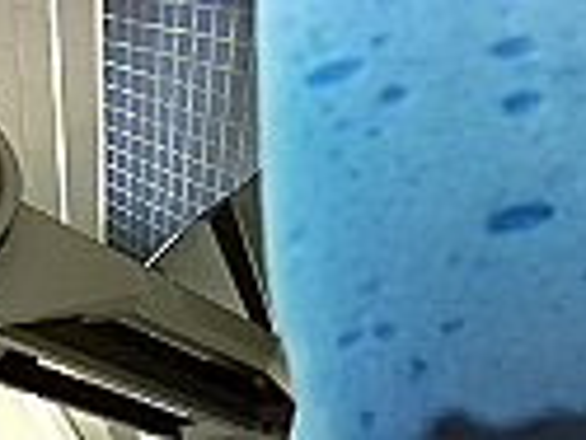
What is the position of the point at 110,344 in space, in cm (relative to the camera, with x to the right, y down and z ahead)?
(-11.6, 7.9, 26.7)

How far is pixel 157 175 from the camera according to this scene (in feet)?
3.424

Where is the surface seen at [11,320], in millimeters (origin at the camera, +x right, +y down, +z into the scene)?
(-152, 55, 231)

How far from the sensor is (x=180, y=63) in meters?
0.901

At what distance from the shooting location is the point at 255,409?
306mm

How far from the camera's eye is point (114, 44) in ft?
3.359

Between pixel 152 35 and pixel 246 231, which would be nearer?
pixel 246 231

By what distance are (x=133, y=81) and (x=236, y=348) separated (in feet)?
2.936

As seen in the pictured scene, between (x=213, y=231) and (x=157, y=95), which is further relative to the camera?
(x=157, y=95)

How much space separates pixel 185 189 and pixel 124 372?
76.2 centimetres

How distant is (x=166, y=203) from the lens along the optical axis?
1049mm

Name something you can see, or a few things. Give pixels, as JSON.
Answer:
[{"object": "sponge", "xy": [480, 212]}]

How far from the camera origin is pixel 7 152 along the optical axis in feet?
0.765

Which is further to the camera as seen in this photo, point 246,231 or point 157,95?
point 157,95

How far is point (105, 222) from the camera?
124.1 centimetres

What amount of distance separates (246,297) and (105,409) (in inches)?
9.43

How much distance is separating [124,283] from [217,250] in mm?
280

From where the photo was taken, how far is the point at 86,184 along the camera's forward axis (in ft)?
3.844
